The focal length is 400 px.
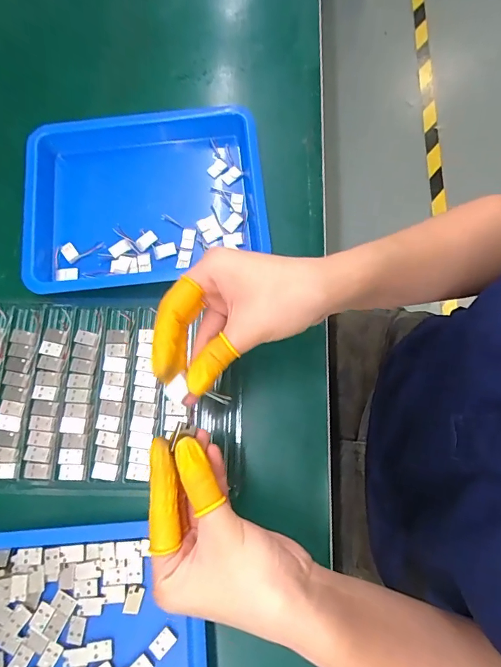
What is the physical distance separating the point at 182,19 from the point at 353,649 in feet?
1.912

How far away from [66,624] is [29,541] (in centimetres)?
6.7

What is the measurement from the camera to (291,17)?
44.2 centimetres

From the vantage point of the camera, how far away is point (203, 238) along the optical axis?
1.224 ft

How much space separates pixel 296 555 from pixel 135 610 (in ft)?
0.483

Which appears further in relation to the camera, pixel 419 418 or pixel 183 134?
pixel 183 134

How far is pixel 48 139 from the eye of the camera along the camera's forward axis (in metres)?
0.387

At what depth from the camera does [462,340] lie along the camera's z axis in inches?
10.47

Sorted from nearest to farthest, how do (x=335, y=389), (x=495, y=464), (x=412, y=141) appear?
(x=495, y=464) < (x=335, y=389) < (x=412, y=141)

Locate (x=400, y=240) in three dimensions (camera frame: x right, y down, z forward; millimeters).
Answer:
(105, -65, 280)

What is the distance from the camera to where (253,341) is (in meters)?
0.249

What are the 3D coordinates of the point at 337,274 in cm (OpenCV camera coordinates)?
(5.4, -3.7, 24.7)

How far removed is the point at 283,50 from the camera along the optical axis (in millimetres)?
430

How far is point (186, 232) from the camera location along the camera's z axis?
372mm

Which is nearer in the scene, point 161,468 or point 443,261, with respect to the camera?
point 161,468

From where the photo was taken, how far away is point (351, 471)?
1.544 feet

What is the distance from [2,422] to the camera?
13.06 inches

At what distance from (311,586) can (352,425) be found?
1.109ft

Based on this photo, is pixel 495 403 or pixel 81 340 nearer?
pixel 495 403

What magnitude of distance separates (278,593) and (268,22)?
21.12 inches

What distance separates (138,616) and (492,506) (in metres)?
0.255

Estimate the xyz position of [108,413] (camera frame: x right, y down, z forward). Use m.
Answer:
(-0.118, 0.067, 0.332)

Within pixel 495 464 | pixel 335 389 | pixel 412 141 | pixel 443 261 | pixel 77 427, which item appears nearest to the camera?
pixel 495 464
